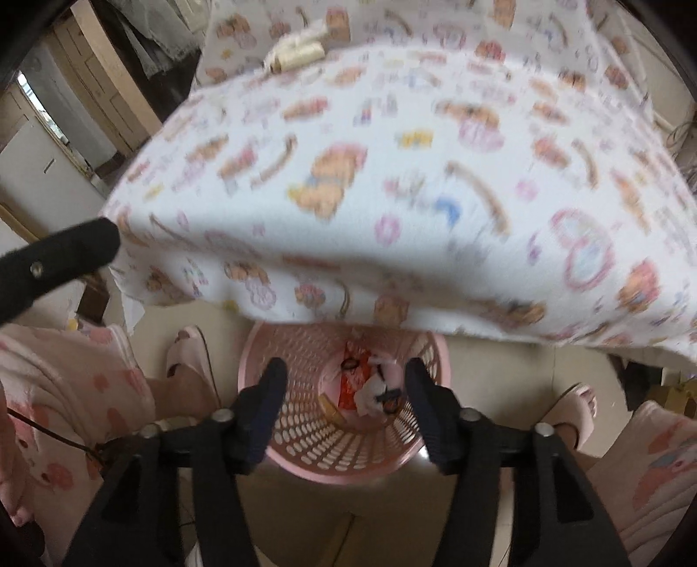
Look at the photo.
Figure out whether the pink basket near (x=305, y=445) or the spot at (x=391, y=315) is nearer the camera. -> The spot at (x=391, y=315).
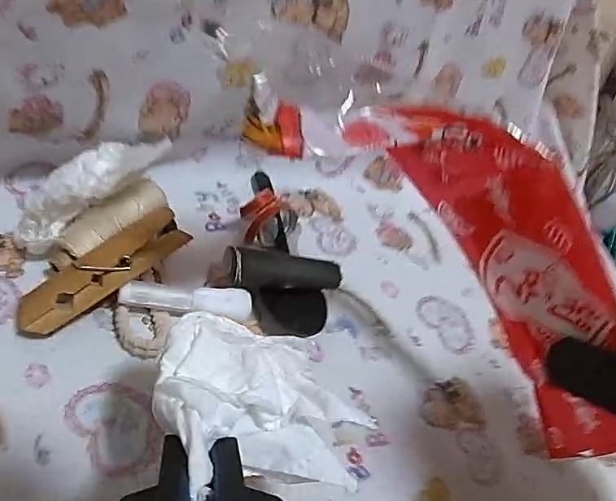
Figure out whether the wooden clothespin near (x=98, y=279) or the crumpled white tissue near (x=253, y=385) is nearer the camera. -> The crumpled white tissue.
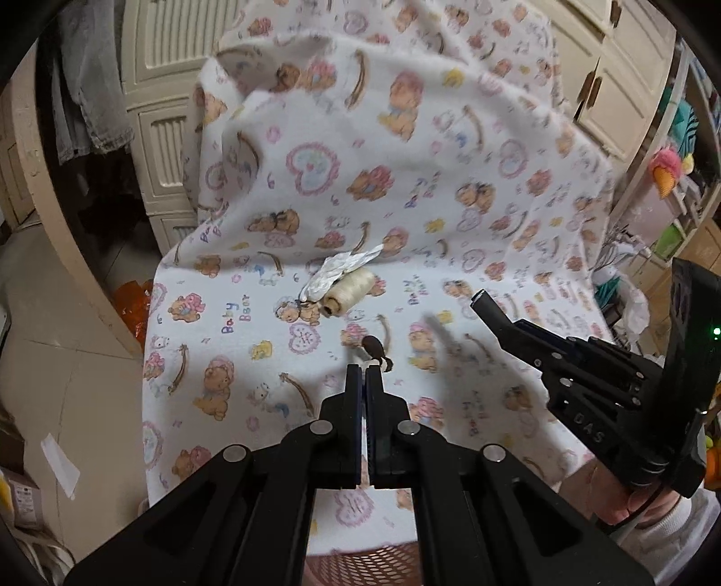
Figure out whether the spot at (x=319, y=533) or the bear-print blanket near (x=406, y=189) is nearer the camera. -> The spot at (x=319, y=533).
